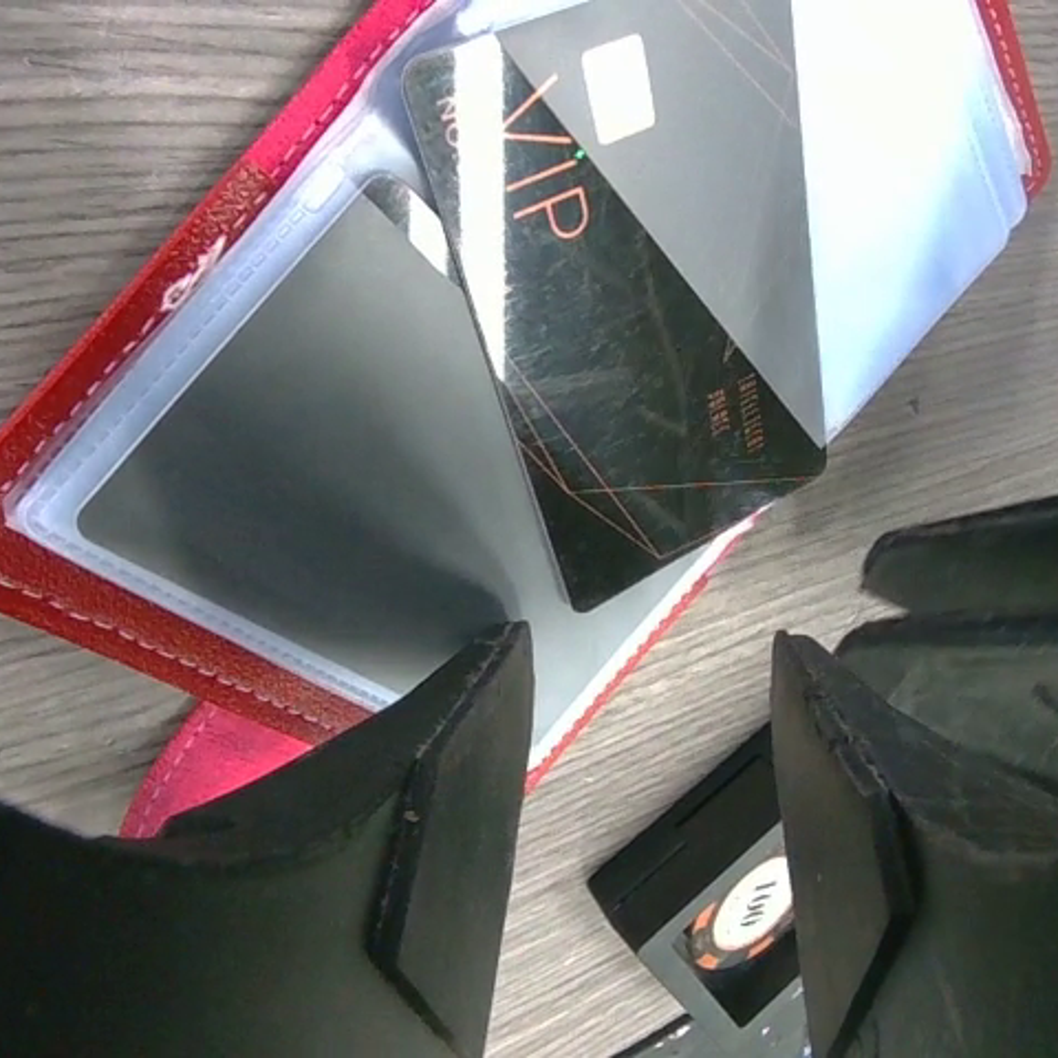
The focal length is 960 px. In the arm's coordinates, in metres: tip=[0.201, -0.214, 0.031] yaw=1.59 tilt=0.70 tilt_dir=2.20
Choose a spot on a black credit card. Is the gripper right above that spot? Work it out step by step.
Black credit card: pixel (666, 446)
Where the gripper would land: (606, 617)
Offset right in the image ≈ 0.011 m
Offset up in the image ≈ 0.029 m
Image right, in the arm's axes = (cos(yaw), sin(yaw)) = (cos(1.59), sin(1.59)) = (-0.019, 1.000)
Image up, in the arm's axes = (-sin(yaw), cos(yaw)) = (-1.000, -0.019)
Move = offset right × image right + offset up × image up = 0.011 × (-0.019, 1.000) + 0.029 × (-1.000, -0.019) = (-0.029, 0.010) m
New position = tip + move = (0.201, -0.214) + (-0.029, 0.010) = (0.172, -0.204) m
Length of the move = √((-0.029)² + 0.010²) = 0.031 m
Lined up (within 0.02 m)? 0.031 ≥ 0.02, so no
